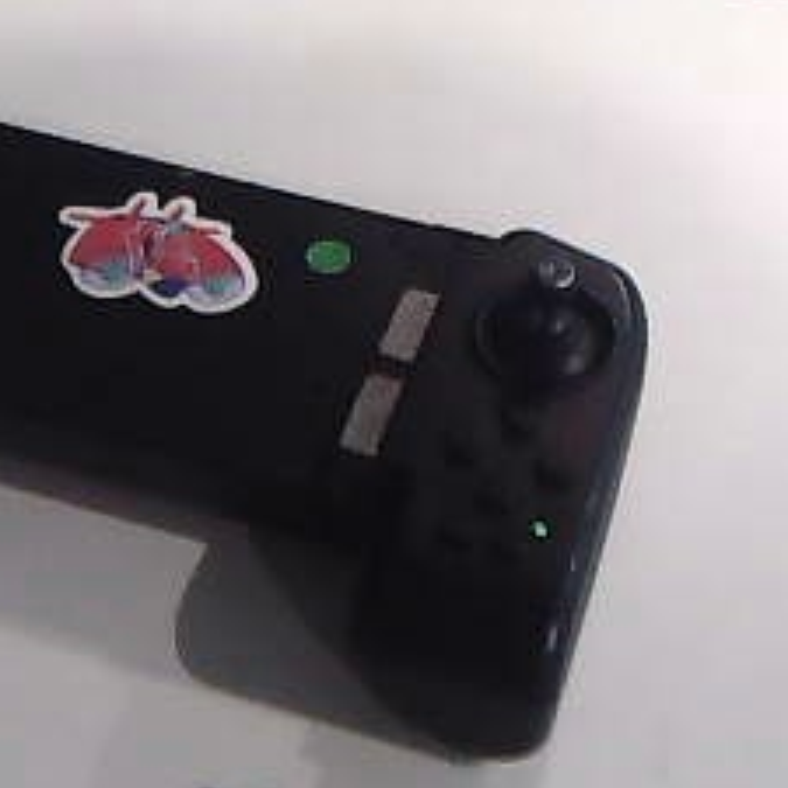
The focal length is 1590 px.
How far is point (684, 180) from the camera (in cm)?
41.4
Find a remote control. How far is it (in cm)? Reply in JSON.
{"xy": [397, 390], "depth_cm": 33.1}
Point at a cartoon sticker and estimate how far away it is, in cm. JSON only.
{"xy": [169, 257], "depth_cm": 36.1}
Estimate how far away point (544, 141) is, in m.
0.42
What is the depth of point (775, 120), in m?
0.43
